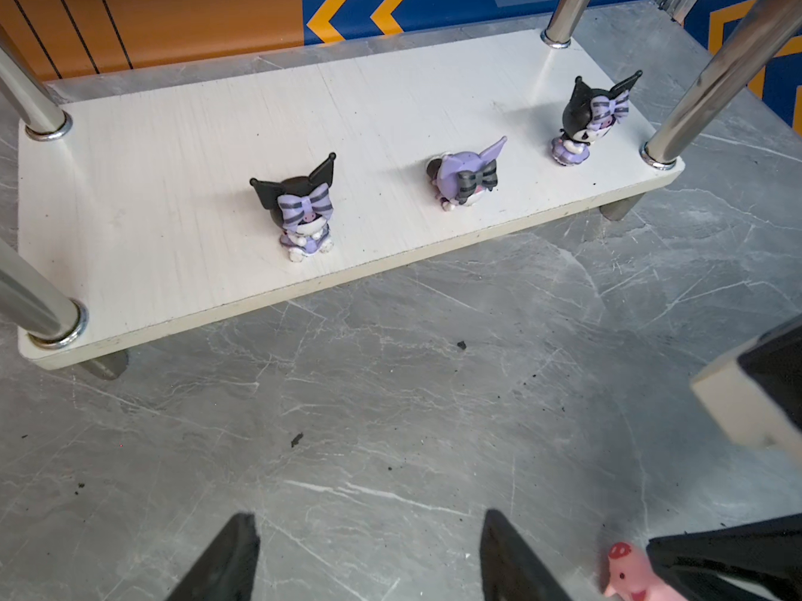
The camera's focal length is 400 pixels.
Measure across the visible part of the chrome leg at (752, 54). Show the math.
Real span ≈ 2.8 cm
Edge pixels: (732, 35), (764, 65)
Apparent span = √((764 − 732)² + (65 − 35)²) = 44 px
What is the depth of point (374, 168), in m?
0.308
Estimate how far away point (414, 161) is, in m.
0.316
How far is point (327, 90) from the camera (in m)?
0.342
